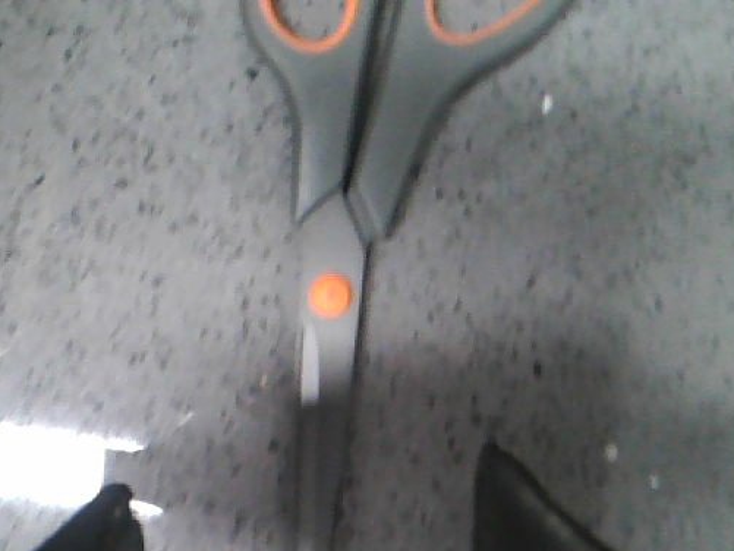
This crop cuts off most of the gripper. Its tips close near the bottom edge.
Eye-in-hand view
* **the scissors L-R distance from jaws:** right by 0.5 inches
